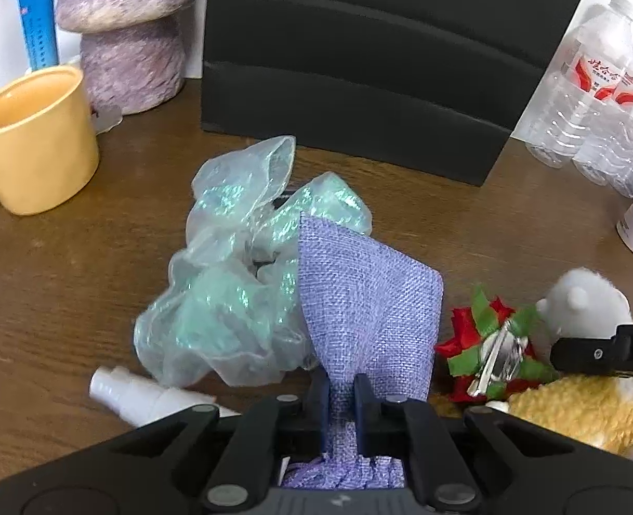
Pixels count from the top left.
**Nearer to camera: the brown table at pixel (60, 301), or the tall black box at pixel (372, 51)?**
the brown table

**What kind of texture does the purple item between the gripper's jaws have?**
A coarse woven texture

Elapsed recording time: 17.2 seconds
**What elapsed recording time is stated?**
17.2 seconds

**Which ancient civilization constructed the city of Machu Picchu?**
The Inca civilization constructed Machu Picchu.

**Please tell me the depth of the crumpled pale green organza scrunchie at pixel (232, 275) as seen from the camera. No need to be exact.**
~0.18 metres

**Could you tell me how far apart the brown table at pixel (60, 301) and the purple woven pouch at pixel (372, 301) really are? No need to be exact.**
~0.18 metres

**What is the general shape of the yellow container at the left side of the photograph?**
Roughly cylindrical

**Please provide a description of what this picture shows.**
A black gripper holds a purple woven fabric item above a wooden table, surrounded by a shiny translucent scrunchie, a yellow cup, a white bottle, a black box-like object, a red and green decoration, a plush toy and clear plastic bottles.

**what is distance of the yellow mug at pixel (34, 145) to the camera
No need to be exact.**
~0.20 metres

